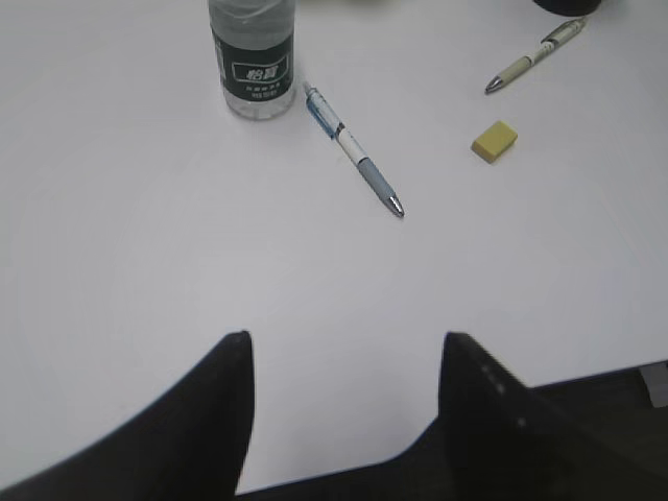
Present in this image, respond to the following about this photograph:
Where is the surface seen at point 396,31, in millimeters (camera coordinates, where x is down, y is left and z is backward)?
(-187, -58, -483)

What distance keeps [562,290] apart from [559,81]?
20.6cm

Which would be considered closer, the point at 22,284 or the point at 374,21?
the point at 22,284

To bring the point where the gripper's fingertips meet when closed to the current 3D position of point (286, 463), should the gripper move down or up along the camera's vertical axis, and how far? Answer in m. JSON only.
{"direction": "down", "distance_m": 0.102}

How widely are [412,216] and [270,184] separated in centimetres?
11.2

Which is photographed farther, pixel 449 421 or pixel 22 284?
pixel 22 284

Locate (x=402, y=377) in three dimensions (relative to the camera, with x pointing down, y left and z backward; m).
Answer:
(0.094, -0.044, -0.333)

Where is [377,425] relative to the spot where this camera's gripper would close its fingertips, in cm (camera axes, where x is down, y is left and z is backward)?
(8.4, -2.4, -19.9)

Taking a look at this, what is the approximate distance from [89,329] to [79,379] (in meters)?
0.032

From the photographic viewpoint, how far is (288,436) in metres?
0.313

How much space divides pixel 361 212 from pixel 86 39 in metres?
0.292

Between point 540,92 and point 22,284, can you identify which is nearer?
point 22,284

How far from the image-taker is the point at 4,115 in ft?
1.348

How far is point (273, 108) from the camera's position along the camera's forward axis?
404 millimetres

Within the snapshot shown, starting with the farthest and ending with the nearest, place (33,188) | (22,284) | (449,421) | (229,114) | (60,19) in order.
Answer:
1. (60,19)
2. (229,114)
3. (33,188)
4. (22,284)
5. (449,421)

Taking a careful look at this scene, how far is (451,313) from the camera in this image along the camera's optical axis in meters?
0.356

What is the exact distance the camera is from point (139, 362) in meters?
0.328

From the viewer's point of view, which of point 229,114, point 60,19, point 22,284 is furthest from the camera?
point 60,19

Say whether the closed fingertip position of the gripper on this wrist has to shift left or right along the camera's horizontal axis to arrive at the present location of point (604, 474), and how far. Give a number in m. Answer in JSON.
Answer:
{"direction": "right", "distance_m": 0.032}

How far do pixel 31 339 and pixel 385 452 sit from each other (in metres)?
0.234

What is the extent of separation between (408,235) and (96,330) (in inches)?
8.79

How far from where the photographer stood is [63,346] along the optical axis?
0.330 m

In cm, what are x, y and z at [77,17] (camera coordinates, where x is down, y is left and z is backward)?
(-19.4, 23.1, -46.7)

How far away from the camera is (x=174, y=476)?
6.9 cm

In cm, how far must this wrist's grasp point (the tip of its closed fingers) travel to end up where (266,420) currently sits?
21.7

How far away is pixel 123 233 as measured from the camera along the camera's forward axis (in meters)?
0.369

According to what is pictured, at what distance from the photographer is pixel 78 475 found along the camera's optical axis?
0.066m
